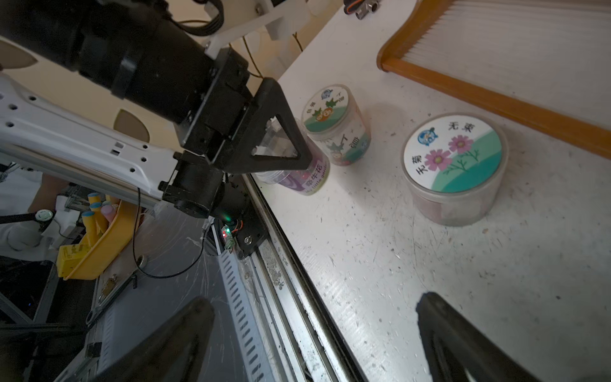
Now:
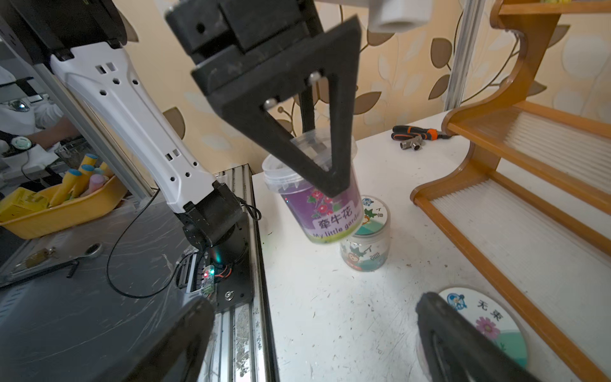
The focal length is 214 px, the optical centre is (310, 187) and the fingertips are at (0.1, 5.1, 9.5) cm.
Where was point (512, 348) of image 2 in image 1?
[486, 149]
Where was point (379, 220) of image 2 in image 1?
[341, 105]
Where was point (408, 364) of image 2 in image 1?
[411, 216]
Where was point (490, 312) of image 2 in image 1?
[462, 128]
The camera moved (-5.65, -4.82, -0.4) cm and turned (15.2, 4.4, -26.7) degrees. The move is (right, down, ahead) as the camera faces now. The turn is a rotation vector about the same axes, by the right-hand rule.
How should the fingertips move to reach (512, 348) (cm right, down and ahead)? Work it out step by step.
Same point in image 1: (486, 149)
Lens distortion: small, but non-square pixels can throw off triangulation
Depth: about 18.9 cm
Right of the camera: about 17.9 cm
Down from the camera: about 13.4 cm
From the fingertips = (right, down, depth) - fingertips = (17.9, 13.4, 18.9) - (0.1, 5.1, 9.5) = (17.8, 8.3, 9.4) cm
Is that point where the fingertips would close? no
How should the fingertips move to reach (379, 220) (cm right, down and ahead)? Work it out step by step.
Same point in image 1: (341, 105)
Lens distortion: small, but non-square pixels can throw off triangulation
Depth: about 31.6 cm
Right of the camera: about 10.2 cm
Down from the camera: about 4.7 cm
From the fingertips = (right, down, depth) - fingertips = (10.2, 4.7, 31.6) - (0.1, 5.1, 9.5) = (10.1, -0.4, 22.1) cm
Is that point where the fingertips would close? no
